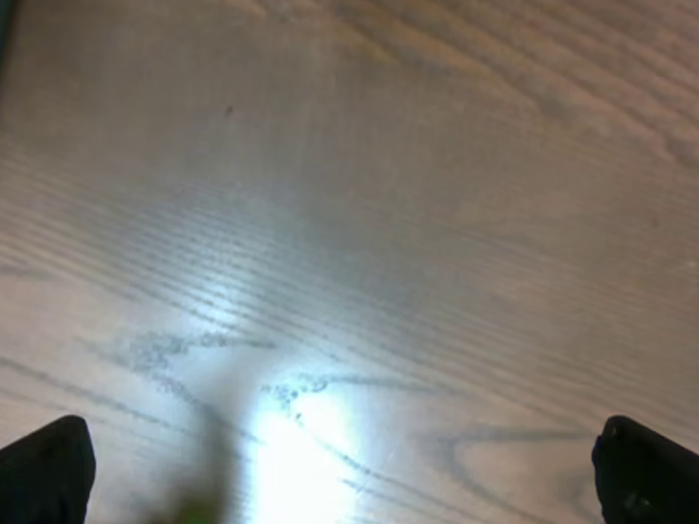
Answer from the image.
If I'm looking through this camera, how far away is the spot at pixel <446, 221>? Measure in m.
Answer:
About 0.314 m.
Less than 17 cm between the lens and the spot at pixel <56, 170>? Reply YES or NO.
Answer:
NO.
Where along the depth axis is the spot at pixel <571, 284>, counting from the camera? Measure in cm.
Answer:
About 32.6 cm.
